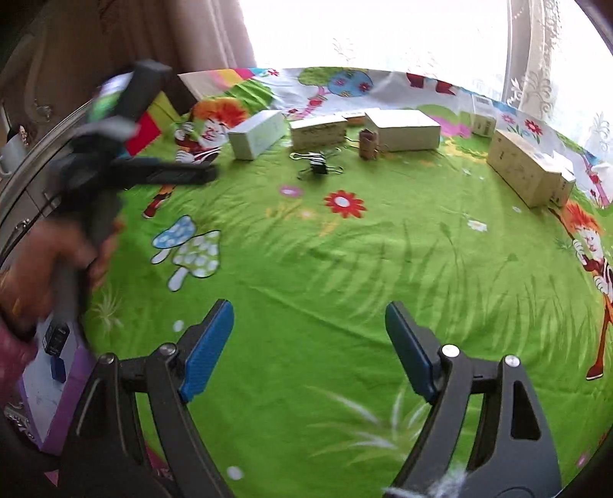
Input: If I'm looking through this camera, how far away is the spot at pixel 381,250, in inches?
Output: 6.8 in
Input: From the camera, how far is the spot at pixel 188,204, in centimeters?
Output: 24.8 cm
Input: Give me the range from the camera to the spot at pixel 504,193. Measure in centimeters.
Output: 19.9 cm
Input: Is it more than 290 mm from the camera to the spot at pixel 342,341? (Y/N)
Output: N
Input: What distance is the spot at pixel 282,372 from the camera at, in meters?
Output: 0.124 m
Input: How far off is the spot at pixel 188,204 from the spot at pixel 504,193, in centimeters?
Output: 37.1 cm
